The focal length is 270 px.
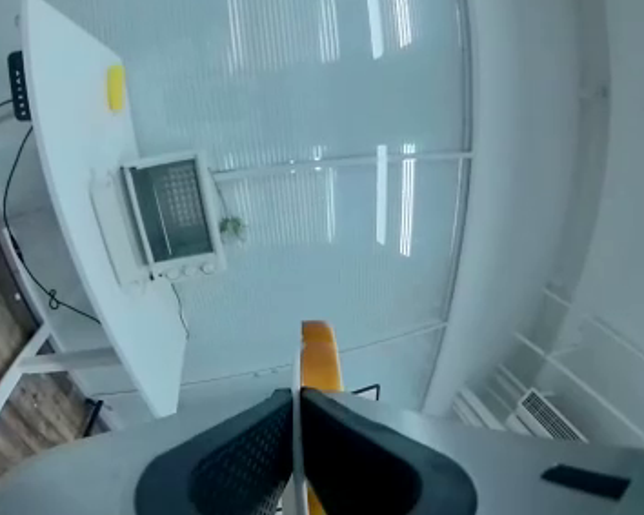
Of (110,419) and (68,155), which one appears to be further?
(110,419)

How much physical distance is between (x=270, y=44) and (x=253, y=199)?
0.642 metres

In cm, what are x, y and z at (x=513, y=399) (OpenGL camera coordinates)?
(197.0, -141.5, -236.7)

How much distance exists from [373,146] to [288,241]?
1.932 feet

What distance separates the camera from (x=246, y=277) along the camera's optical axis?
127.0 cm

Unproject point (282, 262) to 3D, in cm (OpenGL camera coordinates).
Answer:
(-18.6, -2.7, -130.0)

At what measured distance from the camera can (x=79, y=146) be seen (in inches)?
18.27

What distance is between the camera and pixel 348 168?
121.6 cm

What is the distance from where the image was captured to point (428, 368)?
2043 mm

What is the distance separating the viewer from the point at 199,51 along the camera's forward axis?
83.3 cm

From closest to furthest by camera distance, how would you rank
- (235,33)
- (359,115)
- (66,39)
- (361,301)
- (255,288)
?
1. (66,39)
2. (235,33)
3. (359,115)
4. (255,288)
5. (361,301)

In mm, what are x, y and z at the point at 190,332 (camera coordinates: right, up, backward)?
(-672, -391, -1286)

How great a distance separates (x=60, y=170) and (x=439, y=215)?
1.602m

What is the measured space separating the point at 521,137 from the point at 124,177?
6.620 feet

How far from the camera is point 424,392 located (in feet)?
7.160

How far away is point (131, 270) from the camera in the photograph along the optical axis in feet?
2.036

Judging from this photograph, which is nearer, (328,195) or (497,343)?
(328,195)

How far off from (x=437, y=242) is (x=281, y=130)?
1.064 m

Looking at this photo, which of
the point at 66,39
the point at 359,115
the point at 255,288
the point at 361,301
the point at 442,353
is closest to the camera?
the point at 66,39

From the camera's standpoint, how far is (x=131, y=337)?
2.047 feet

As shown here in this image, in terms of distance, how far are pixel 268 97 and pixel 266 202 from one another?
1.447 feet

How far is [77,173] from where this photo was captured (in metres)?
0.453
